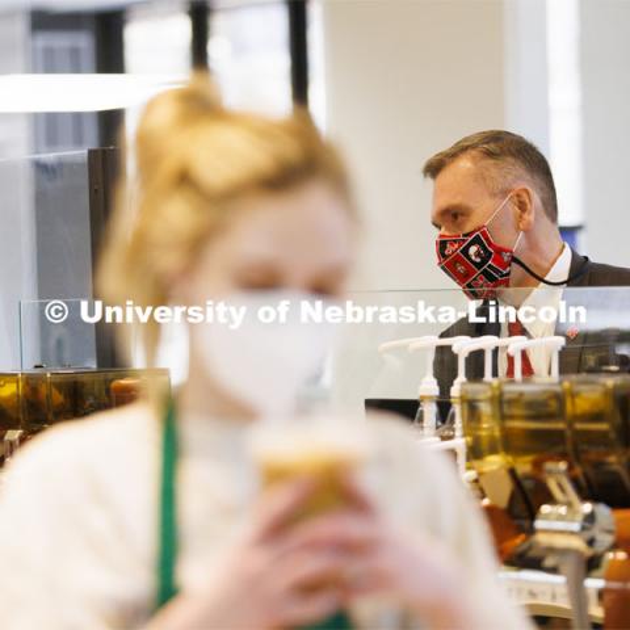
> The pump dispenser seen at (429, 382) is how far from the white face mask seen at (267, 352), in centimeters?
My estimate is 133.0 cm.
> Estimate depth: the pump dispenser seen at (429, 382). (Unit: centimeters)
Around 299.7 cm.
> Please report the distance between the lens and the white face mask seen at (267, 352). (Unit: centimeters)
168.3 cm.
